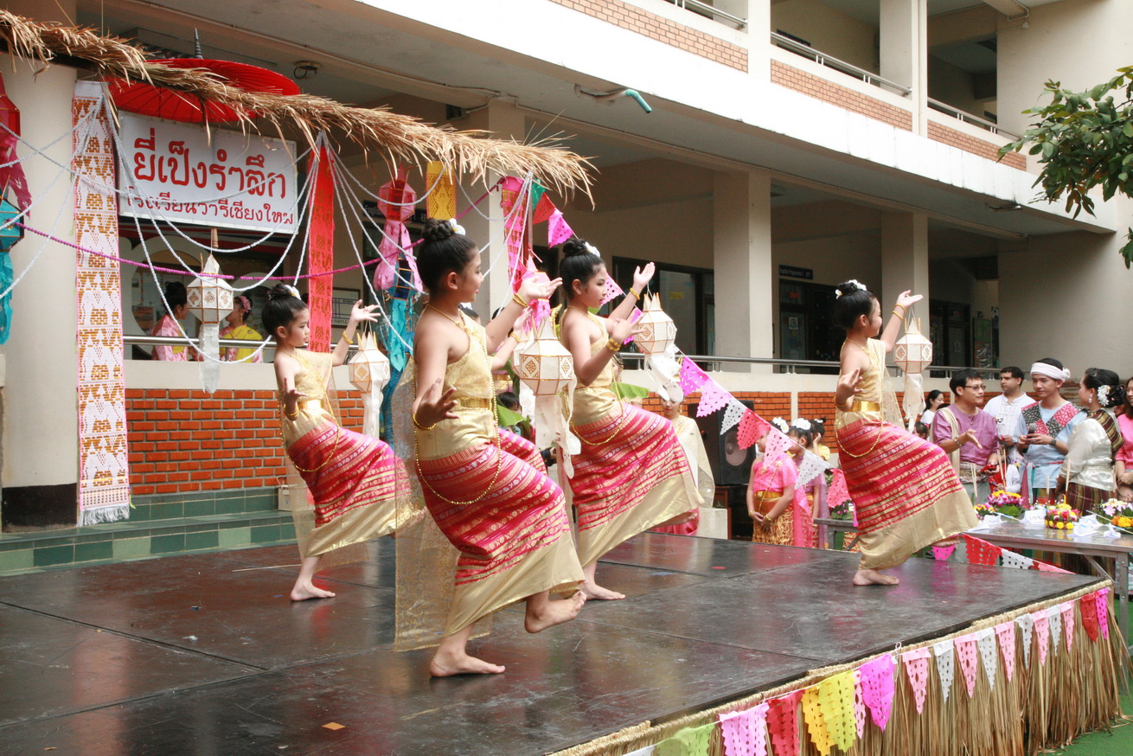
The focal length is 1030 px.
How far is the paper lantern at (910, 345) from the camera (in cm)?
541.0
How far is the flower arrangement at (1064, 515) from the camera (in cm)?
569.9
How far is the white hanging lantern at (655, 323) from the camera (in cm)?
472.3
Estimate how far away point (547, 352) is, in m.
4.000
